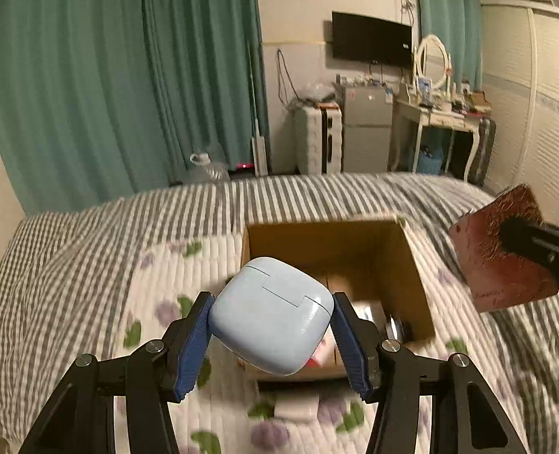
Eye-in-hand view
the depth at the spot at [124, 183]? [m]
I'd say 1.299 meters.
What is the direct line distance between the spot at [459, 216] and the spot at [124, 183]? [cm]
Around 158.3 centimeters.
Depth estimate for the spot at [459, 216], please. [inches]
16.6 inches.
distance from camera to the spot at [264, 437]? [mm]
Maybe 223 millimeters.
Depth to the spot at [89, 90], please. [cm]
Around 88.3 centimeters.
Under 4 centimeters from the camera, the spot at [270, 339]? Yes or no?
No.
